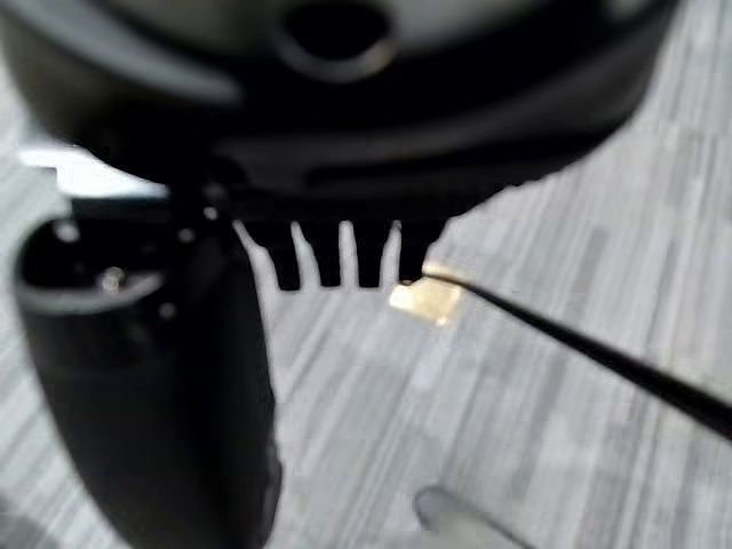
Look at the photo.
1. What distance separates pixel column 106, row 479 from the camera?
7.6cm
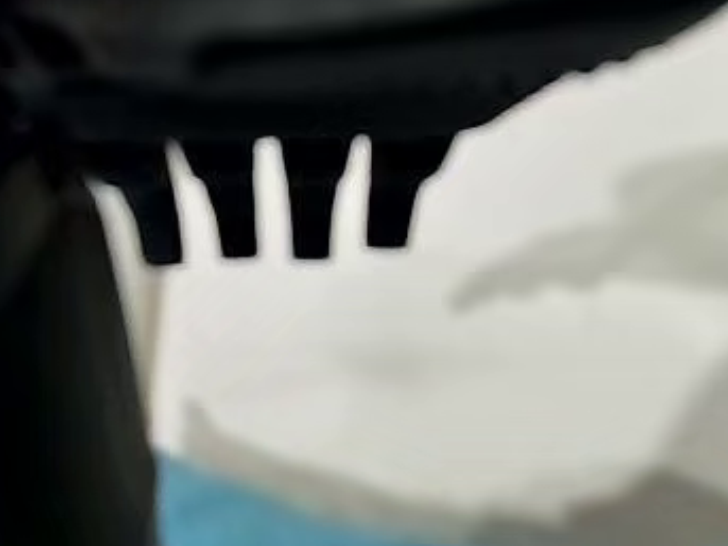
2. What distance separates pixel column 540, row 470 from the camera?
29.4cm
